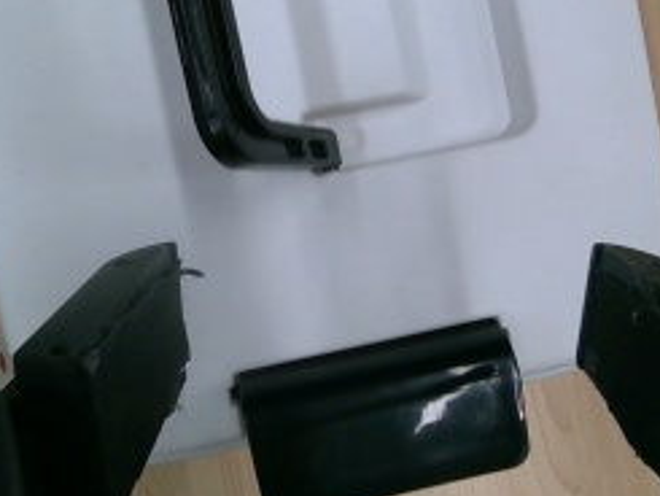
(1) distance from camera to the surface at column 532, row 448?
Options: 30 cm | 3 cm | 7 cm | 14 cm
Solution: 30 cm
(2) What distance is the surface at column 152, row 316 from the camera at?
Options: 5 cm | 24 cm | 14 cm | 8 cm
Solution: 8 cm
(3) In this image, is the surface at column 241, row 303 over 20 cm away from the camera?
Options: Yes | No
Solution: No
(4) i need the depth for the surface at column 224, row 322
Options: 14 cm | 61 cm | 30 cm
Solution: 14 cm
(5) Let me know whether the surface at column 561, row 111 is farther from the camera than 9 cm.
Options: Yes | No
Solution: Yes
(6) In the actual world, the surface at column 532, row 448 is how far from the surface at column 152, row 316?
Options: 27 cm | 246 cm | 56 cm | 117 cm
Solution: 27 cm
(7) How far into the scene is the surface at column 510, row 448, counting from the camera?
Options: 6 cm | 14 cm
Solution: 14 cm
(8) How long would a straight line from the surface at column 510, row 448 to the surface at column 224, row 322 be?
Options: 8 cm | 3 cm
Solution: 8 cm
